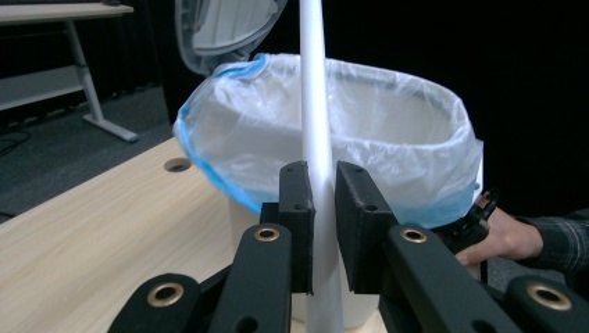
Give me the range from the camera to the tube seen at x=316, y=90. about 143 mm
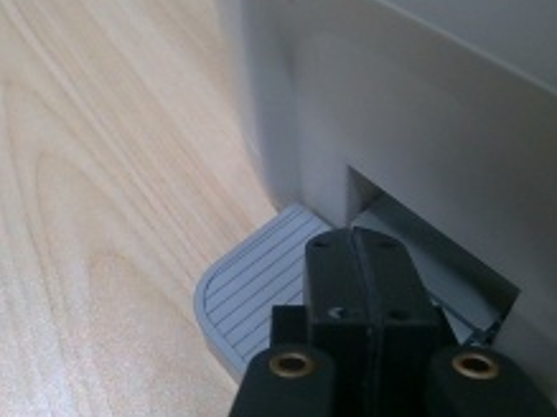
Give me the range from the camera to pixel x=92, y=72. about 185 mm
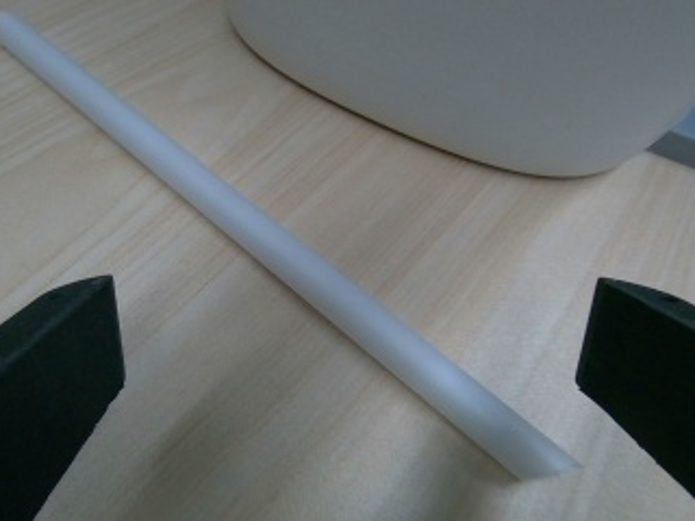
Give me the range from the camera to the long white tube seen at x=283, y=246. about 130 mm
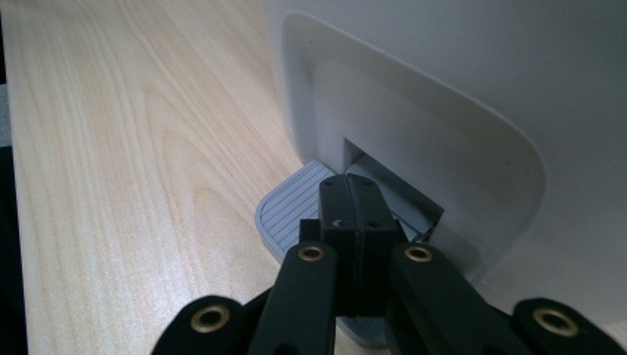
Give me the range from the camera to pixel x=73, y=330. about 105 mm
